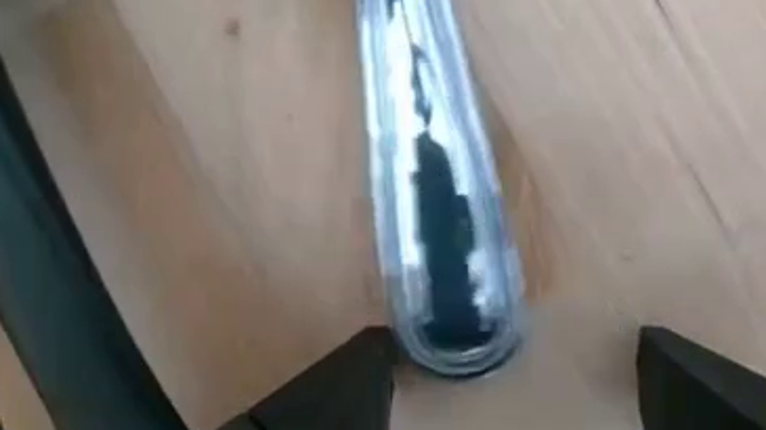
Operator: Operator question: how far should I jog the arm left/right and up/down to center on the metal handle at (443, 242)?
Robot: Just 1.2 cm left and 2.0 cm up.
